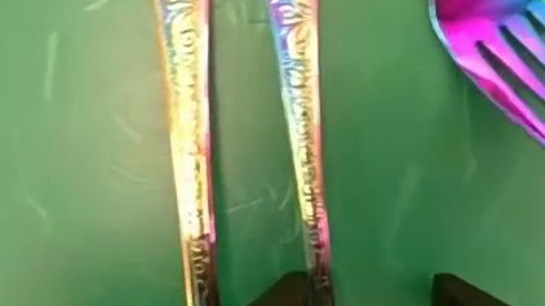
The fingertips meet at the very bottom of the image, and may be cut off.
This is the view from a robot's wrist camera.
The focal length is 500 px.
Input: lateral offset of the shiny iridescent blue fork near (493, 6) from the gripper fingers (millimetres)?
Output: Maybe 22 millimetres to the right.
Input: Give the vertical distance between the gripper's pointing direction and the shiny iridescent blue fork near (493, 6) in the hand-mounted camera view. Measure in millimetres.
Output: Nudge it 59 millimetres up.
